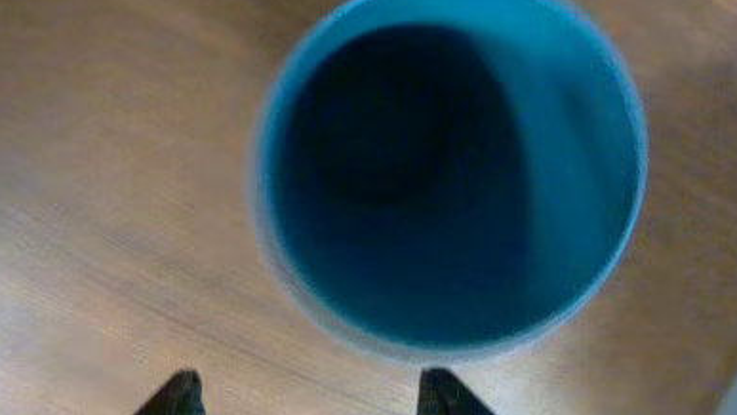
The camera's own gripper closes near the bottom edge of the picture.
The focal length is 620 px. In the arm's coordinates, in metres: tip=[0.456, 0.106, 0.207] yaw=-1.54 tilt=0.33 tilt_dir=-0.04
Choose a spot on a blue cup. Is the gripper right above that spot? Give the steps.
Blue cup: at (406, 200)
Where the gripper would land: (308, 294)
Error right in the image ~ 0.049 m
Error up in the image ~ -0.001 m
Image right, in the arm's axes = (cos(yaw), sin(yaw)) = (cos(-1.54), sin(-1.54)) = (0.031, -1.000)
Image up, in the arm's axes = (-sin(yaw), cos(yaw)) = (1.000, 0.031)
Move = error right * image right + error up * image up = 0.049 * (0.031, -1.000) + (-0.001) * (1.000, 0.031) = (0.001, -0.049) m
New position = tip + move = (0.456, 0.106) + (0.001, -0.049) = (0.457, 0.057) m
Distance to move = sqrt(0.001**2 + (-0.049)**2) = 0.049 m
Lined up (within 0.02 m)? 0.049 >= 0.02, so no
